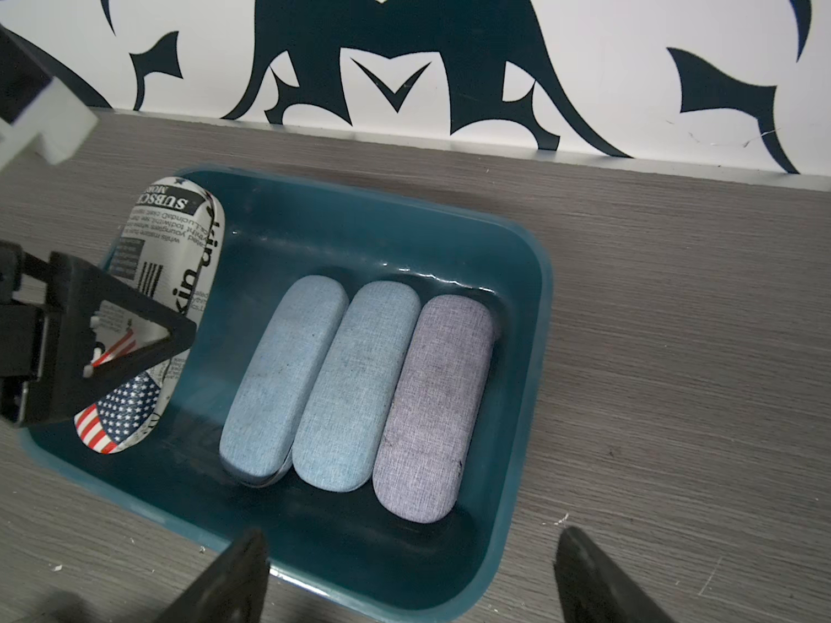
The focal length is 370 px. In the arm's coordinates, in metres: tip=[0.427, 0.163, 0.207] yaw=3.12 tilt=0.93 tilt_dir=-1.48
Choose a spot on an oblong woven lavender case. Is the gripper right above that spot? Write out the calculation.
Oblong woven lavender case: pixel (432, 405)
Spot straight below the gripper: (457, 535)
Error right in the picture ~ -0.012 m
Error up in the picture ~ 0.074 m
Picture right, in the arm's axes = (cos(yaw), sin(yaw)) = (cos(3.12), sin(3.12)) = (-1.000, 0.022)
Picture up, in the arm's axes = (-sin(yaw), cos(yaw)) = (-0.022, -1.000)
Move = error right * picture right + error up * picture up = -0.012 * (-1.000, 0.022) + 0.074 * (-0.022, -1.000) = (0.010, -0.074) m
Target = tip + move = (0.427, 0.163) + (0.010, -0.074) = (0.437, 0.089) m
Distance to move = sqrt(0.010**2 + (-0.074)**2) = 0.075 m
Lined up (within 0.02 m)? 0.075 >= 0.02, so no
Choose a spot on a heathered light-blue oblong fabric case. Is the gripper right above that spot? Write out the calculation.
Heathered light-blue oblong fabric case: pixel (280, 377)
Spot straight below the gripper: (457, 535)
Error right in the picture ~ -0.128 m
Error up in the picture ~ 0.098 m
Picture right, in the arm's axes = (cos(yaw), sin(yaw)) = (cos(3.12), sin(3.12)) = (-1.000, 0.022)
Picture up, in the arm's axes = (-sin(yaw), cos(yaw)) = (-0.022, -1.000)
Move = error right * picture right + error up * picture up = -0.128 * (-1.000, 0.022) + 0.098 * (-0.022, -1.000) = (0.126, -0.101) m
Target = tip + move = (0.427, 0.163) + (0.126, -0.101) = (0.553, 0.062) m
Distance to move = sqrt(0.126**2 + (-0.101)**2) = 0.161 m
Lined up (within 0.02 m)? 0.161 >= 0.02, so no
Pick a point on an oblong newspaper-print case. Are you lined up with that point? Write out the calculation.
Oblong newspaper-print case: pixel (172, 240)
Spot straight below the gripper: (457, 535)
Error right in the picture ~ -0.168 m
Error up in the picture ~ 0.155 m
Picture right, in the arm's axes = (cos(yaw), sin(yaw)) = (cos(3.12), sin(3.12)) = (-1.000, 0.022)
Picture up, in the arm's axes = (-sin(yaw), cos(yaw)) = (-0.022, -1.000)
Move = error right * picture right + error up * picture up = -0.168 * (-1.000, 0.022) + 0.155 * (-0.022, -1.000) = (0.165, -0.159) m
Target = tip + move = (0.427, 0.163) + (0.165, -0.159) = (0.592, 0.004) m
Distance to move = sqrt(0.165**2 + (-0.159)**2) = 0.229 m
Lined up (within 0.02 m)? 0.229 >= 0.02, so no
